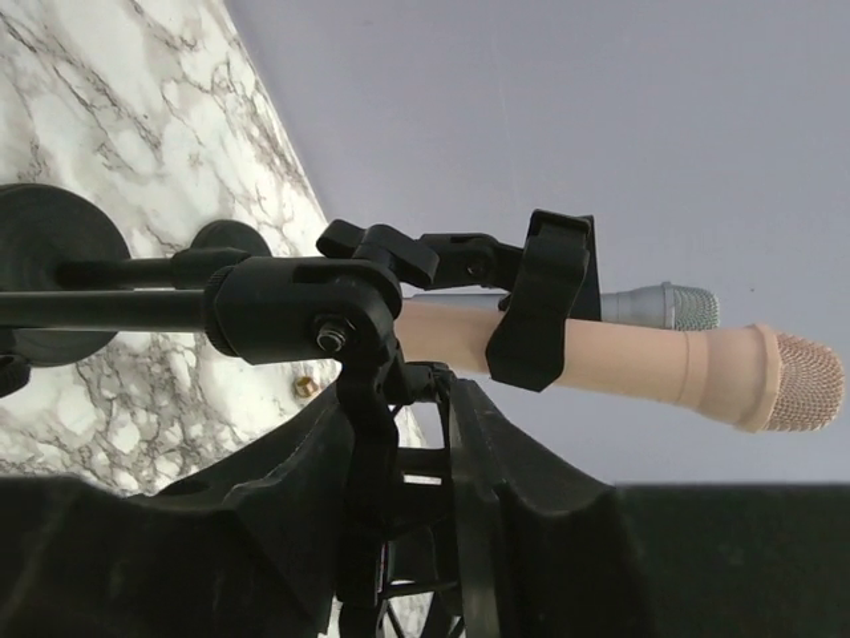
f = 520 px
How long is the black clip at column 545, row 306? The span of the black clip at column 545, row 306 along its longest direction is 8.1 centimetres.
How broad is the black clip at column 545, row 306? The black clip at column 545, row 306 is approximately 2.8 centimetres in width.
camera to the black clip at column 545, row 306 distance pls The black clip at column 545, row 306 is at a depth of 22.4 centimetres.
